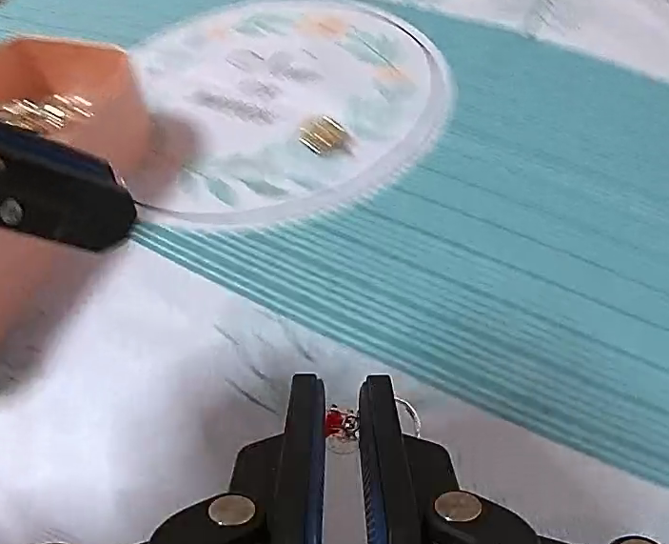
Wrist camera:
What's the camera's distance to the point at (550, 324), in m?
~0.208 m
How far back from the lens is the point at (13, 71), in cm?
~30.3 cm
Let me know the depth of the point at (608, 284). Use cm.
~21.6 cm
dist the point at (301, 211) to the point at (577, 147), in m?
~0.138 m
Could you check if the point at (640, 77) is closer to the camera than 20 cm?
nope
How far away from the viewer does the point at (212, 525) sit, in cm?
~7.6 cm
